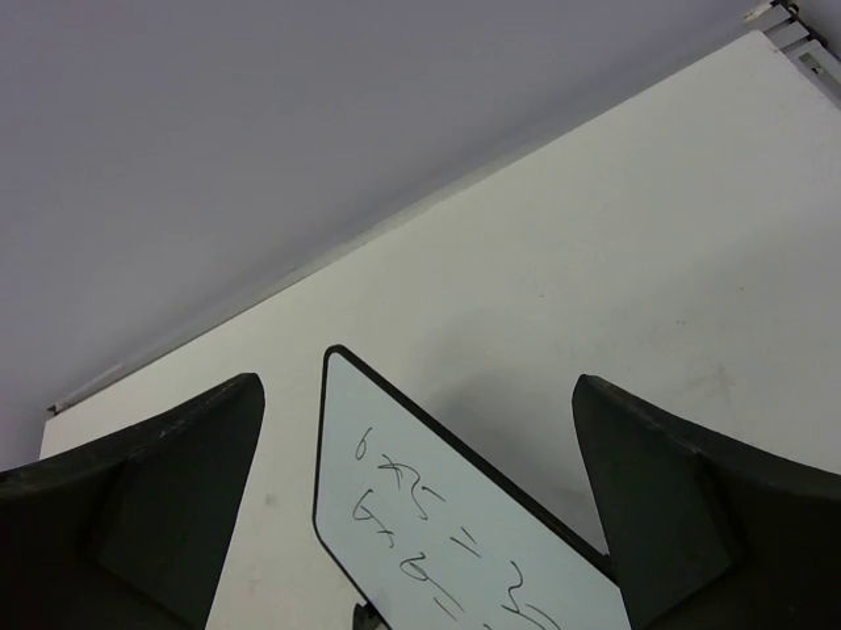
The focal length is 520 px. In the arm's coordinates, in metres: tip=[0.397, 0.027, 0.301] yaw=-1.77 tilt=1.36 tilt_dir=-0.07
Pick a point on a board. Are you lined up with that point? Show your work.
Board: pixel (434, 534)
Where the gripper would land, going straight down: (624, 492)
Gap right in the image ≈ -0.104 m
Gap up in the image ≈ -0.031 m
Image right, in the arm's axes = (cos(yaw), sin(yaw)) = (cos(-1.77), sin(-1.77)) = (-0.198, -0.980)
Image up, in the arm's axes = (-sin(yaw), cos(yaw)) = (0.980, -0.198)
Move = gap right × image right + gap up × image up = -0.104 × (-0.198, -0.980) + (-0.031) × (0.980, -0.198) = (-0.010, 0.108) m
New position = tip + move = (0.397, 0.027) + (-0.010, 0.108) = (0.387, 0.135) m
Length of the move = √((-0.010)² + 0.108²) = 0.108 m
Lined up (within 0.02 m)? 0.108 ≥ 0.02, so no
